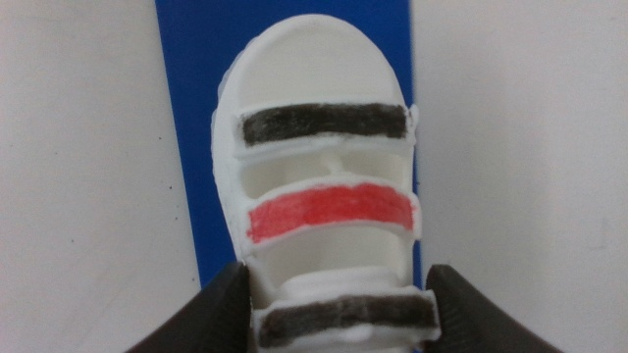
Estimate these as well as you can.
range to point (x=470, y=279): 209 mm
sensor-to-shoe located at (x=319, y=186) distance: 99 mm
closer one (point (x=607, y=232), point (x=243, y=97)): point (x=243, y=97)
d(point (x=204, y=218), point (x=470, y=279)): 126 mm
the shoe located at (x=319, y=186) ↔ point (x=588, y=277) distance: 175 mm
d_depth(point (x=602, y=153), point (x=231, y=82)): 95 mm
